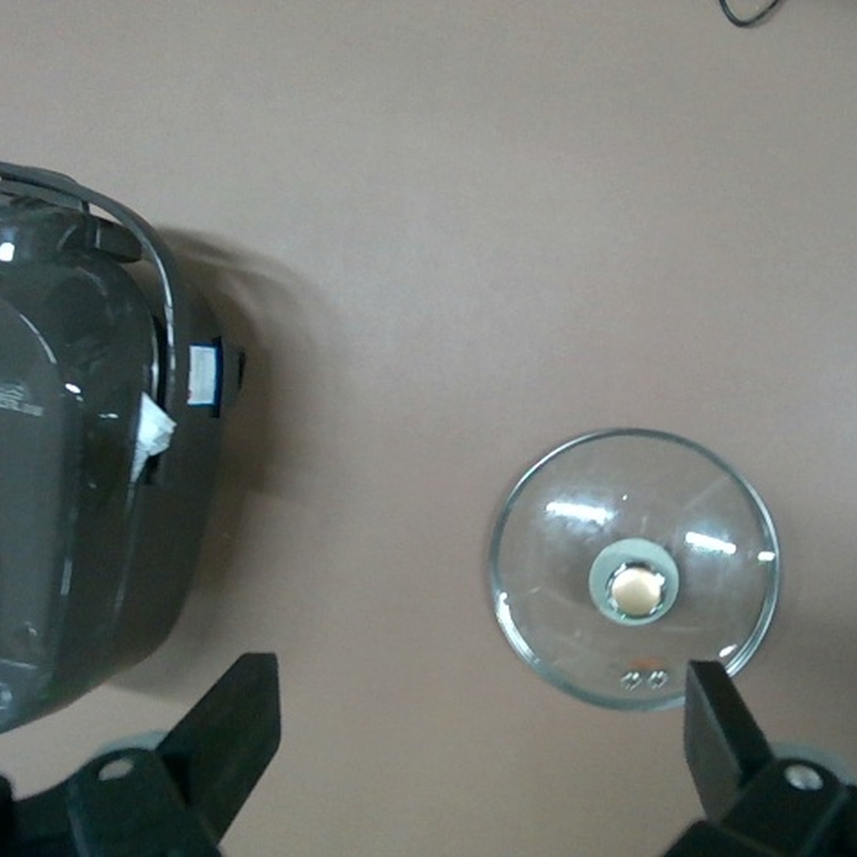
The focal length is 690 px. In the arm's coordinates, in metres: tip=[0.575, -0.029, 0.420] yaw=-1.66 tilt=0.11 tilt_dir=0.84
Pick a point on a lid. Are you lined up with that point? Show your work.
Lid: pixel (634, 552)
Going straight down, the gripper lands at: (562, 499)
Offset right in the image ≈ 0.059 m
Offset up in the image ≈ -0.039 m
Image right, in the arm's axes = (cos(yaw), sin(yaw)) = (cos(-1.66), sin(-1.66)) = (-0.089, -0.996)
Image up, in the arm's axes = (-sin(yaw), cos(yaw)) = (0.996, -0.089)
Move = offset right · image right + offset up · image up = 0.059 · (-0.089, -0.996) + (-0.039) · (0.996, -0.089) = (-0.044, -0.055) m
Target = tip + move = (0.575, -0.029) + (-0.044, -0.055) = (0.531, -0.084) m
Distance to move = √((-0.044)² + (-0.055)²) = 0.070 m
Lined up (within 0.02 m)? 0.070 ≥ 0.02, so no
